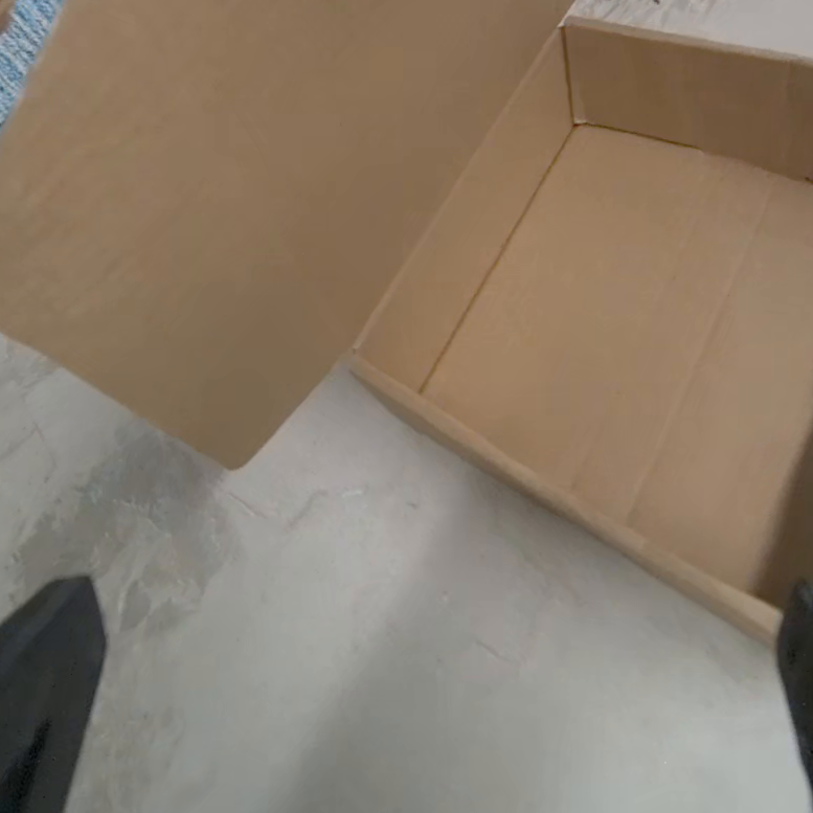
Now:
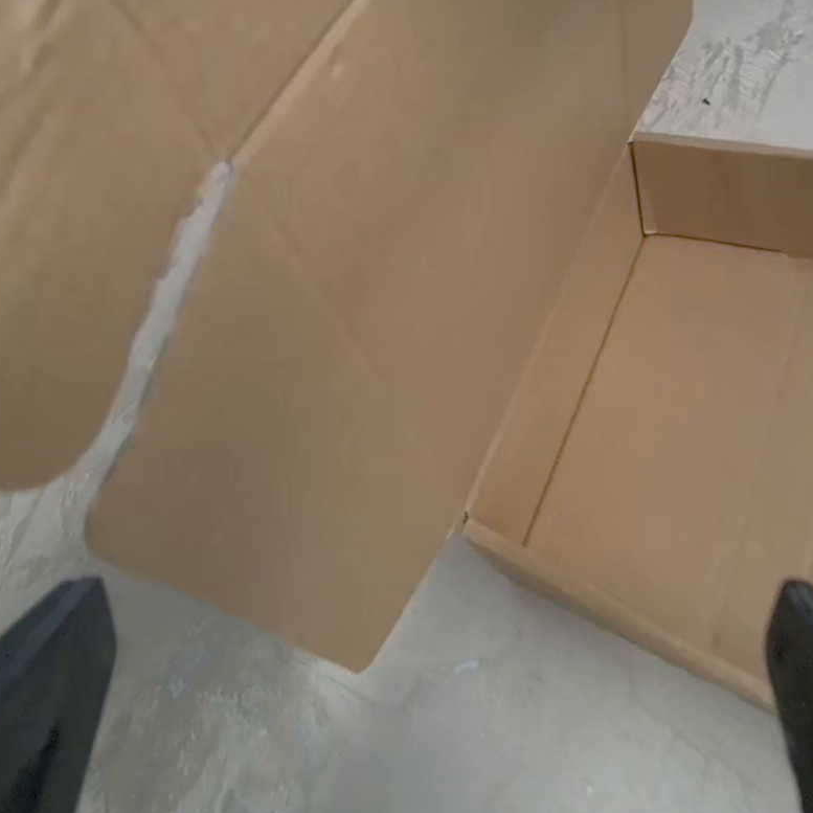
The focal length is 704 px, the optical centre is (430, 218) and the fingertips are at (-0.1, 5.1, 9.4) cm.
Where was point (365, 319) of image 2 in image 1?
[234, 133]
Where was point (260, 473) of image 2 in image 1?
[118, 256]
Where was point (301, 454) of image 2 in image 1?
[164, 248]
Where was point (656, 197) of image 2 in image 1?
[585, 85]
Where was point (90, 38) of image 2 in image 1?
out of view
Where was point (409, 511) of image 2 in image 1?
[291, 333]
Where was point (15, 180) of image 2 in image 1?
out of view
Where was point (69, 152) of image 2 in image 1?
out of view
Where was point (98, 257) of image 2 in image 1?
out of view
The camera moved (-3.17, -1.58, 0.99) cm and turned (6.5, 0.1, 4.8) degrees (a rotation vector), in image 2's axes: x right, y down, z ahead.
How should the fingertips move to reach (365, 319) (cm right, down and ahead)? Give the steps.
In image 1: (234, 133)
Lens distortion: small
Without the rotation = (234, 133) rotated by (-6.5, -0.1, -4.8) degrees = (231, 230)
Parallax in x = 231 - 365 = -134 px
Pixels from centre = 231 - 430 = -199 px
Depth = (focal length * move right - pixels from centre * move ahead) / parallax = (704 * (-3.17) - (-199) * 0.99) / (-134) = (-2231.68 - (-197.01)) / (-134) = -2034.67 / (-134) = 15.2 cm
Right of the camera ~ -1.4 cm
Down from the camera ~ 2.0 cm
From the fingertips = (right, down, depth) - fingertips = (-1.4, 2.0, 15.2) - (-0.1, 5.1, 9.4) = (-1.3, -3.1, 5.8) cm
Between the fingers? no
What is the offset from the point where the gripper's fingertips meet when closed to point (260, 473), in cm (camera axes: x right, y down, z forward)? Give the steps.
In image 1: (118, 256)
Lens distortion: small
Without the rotation = (118, 256) rotated by (-6.5, -0.1, -4.8) degrees = (120, 364)
Parallax in x = 120 - 260 = -140 px
Pixels from centre = 120 - 430 = -310 px
Depth = (focal length * move right - pixels from centre * move ahead) / parallax = (704 * (-3.17) - (-310) * 0.99) / (-140) = (-2231.68 - (-306.9)) / (-140) = -1924.78 / (-140) = 13.7 cm
Right of the camera ~ -3.3 cm
Down from the camera ~ 4.6 cm
From the fingertips = (right, down, depth) - fingertips = (-3.3, 4.6, 13.7) - (-0.1, 5.1, 9.4) = (-3.2, -0.5, 4.3) cm
Between the fingers? no
